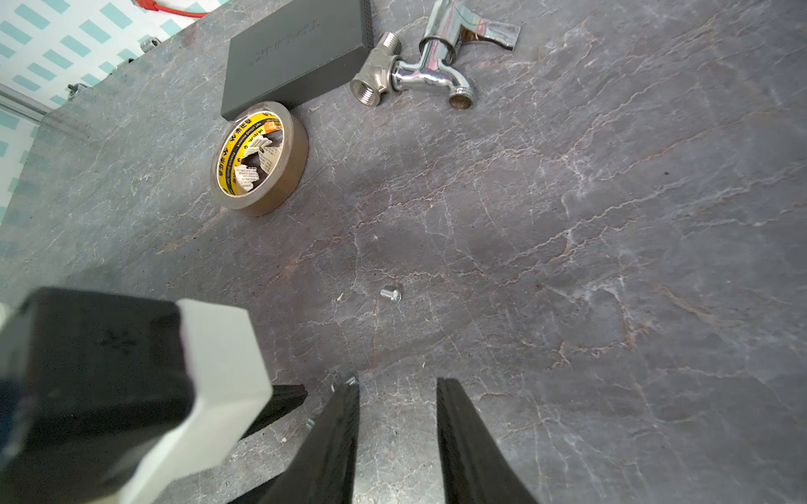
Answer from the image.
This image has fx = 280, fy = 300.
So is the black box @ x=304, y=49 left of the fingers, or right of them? left
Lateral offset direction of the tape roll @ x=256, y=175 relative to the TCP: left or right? left
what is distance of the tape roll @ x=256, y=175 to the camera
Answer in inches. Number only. 10.4
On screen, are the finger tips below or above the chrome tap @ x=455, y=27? below
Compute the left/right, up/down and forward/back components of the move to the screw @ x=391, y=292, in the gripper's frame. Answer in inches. left 0.2; down 0.9; forward 3.6
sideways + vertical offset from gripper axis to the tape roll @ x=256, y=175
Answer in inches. left 5.3; up 0.9
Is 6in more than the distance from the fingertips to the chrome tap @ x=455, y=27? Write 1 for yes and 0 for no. 0
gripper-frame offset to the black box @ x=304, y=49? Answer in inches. left 3.5; up 4.8; forward 9.7
